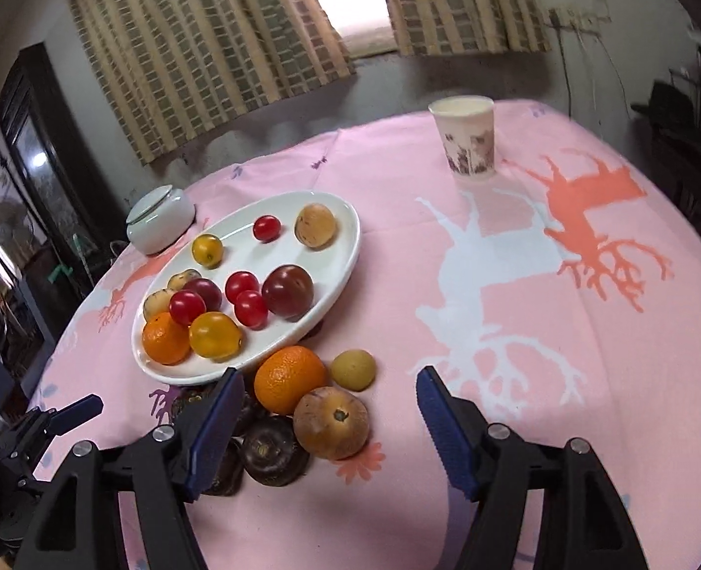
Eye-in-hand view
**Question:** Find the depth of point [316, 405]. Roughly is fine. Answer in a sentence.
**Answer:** In camera coordinates, point [316, 405] has a depth of 15 cm.

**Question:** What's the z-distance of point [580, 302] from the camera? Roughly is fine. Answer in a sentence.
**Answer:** The z-distance from the camera to point [580, 302] is 16 cm.

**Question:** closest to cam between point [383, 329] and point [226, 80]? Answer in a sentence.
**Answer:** In the comparison between point [383, 329] and point [226, 80], the closer to the camera is point [383, 329].

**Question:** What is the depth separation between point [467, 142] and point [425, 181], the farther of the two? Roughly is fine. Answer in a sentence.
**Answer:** Relative to the camera, point [425, 181] is deeper than point [467, 142] by 6 cm.

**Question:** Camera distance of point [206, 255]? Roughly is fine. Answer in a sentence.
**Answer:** In camera coordinates, point [206, 255] has a depth of 32 cm.

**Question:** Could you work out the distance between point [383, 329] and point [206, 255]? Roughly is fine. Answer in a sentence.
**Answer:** Point [206, 255] lies at a distance from point [383, 329] of about 23 cm.

